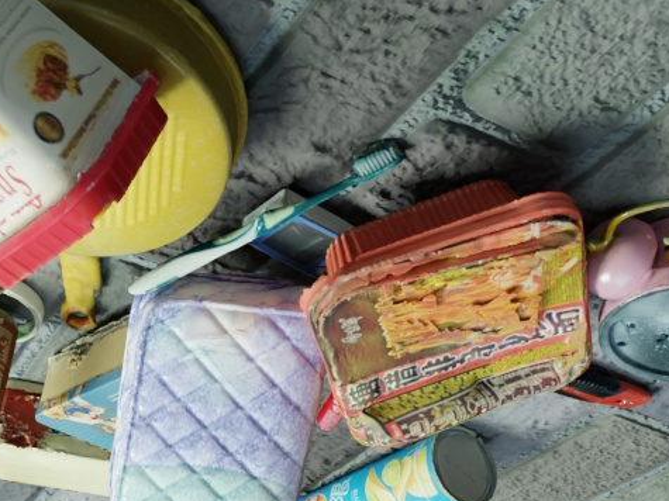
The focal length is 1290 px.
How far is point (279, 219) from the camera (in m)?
0.770
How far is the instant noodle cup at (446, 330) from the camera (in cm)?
78.8
